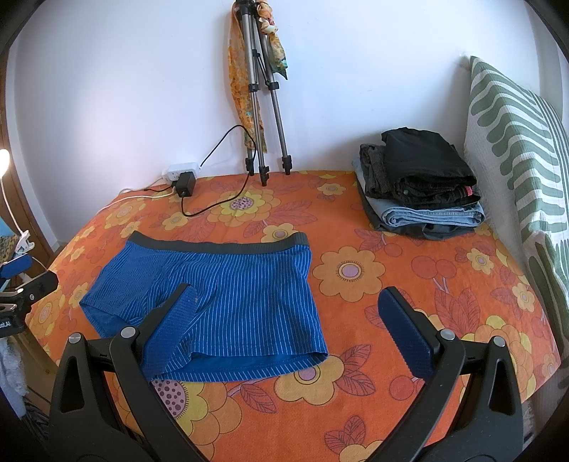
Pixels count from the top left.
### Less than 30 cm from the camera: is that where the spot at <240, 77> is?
no

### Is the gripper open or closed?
The gripper is open.

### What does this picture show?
A gripper is held over a flower-patterned orange cloth with a striped blue garment laid out on it, a stack of folded dark clothes and jeans at the right, and tripod legs and cables near the wall.

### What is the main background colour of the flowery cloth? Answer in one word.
Orange

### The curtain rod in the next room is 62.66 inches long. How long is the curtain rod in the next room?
The curtain rod is 62.66 inches long.

